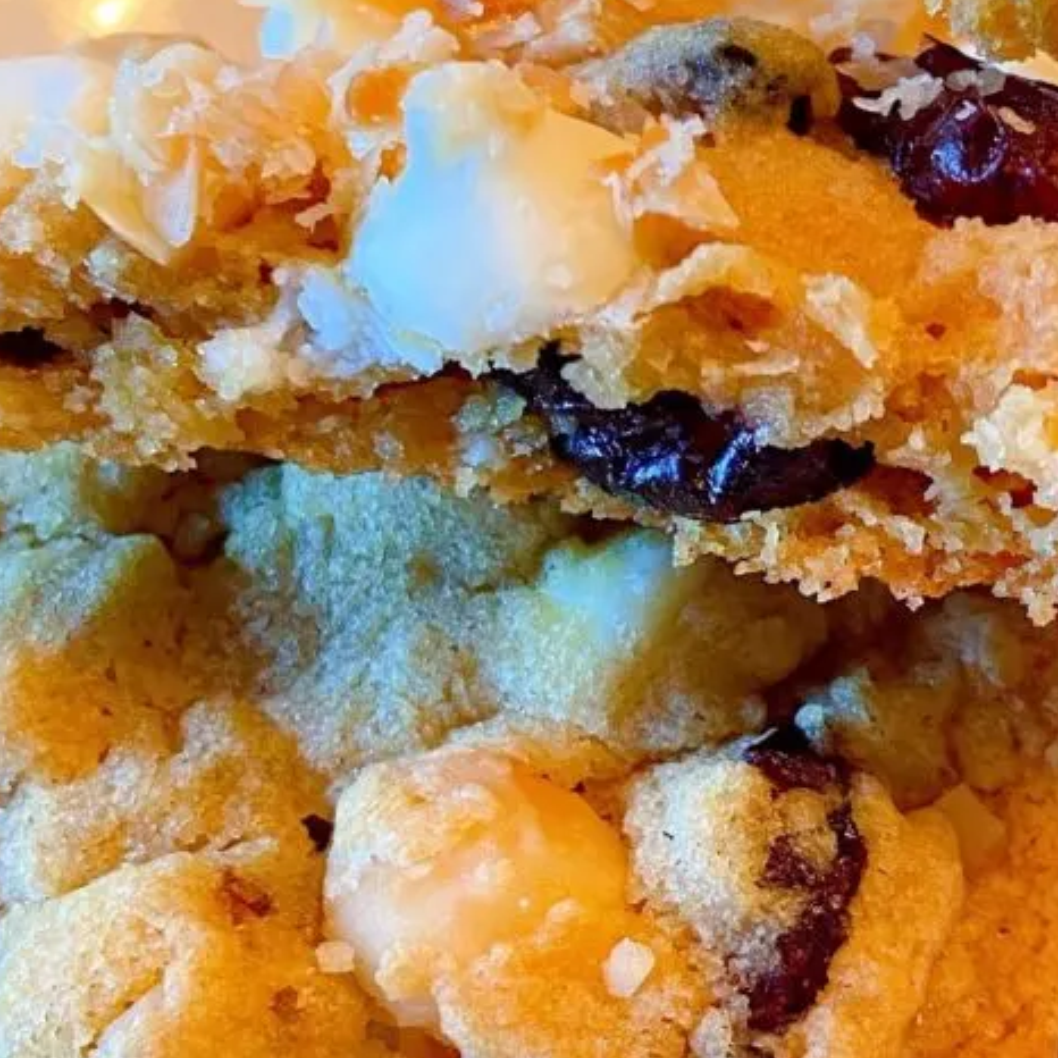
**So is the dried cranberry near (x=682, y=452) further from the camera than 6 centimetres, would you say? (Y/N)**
Y

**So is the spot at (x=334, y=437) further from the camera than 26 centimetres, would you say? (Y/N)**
N

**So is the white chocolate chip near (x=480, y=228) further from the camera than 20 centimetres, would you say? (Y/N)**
N

